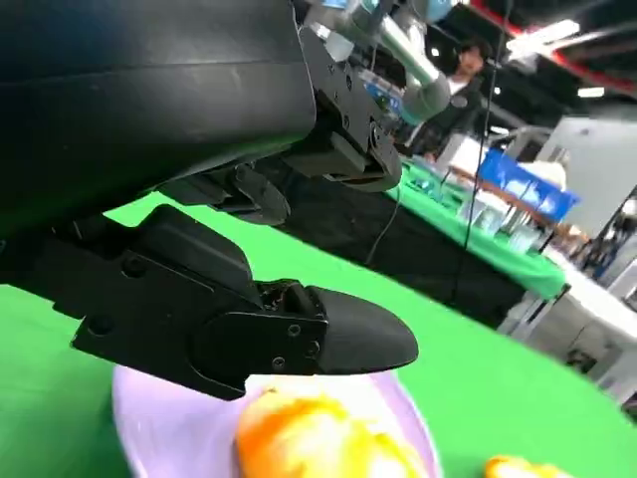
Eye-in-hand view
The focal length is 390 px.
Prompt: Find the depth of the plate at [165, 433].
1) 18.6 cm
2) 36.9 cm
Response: 1

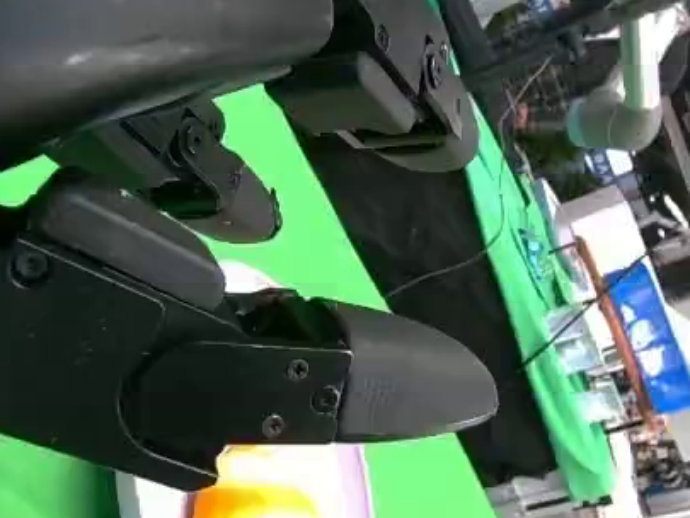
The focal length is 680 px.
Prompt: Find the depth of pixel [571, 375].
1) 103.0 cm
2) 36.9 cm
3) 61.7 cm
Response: 1

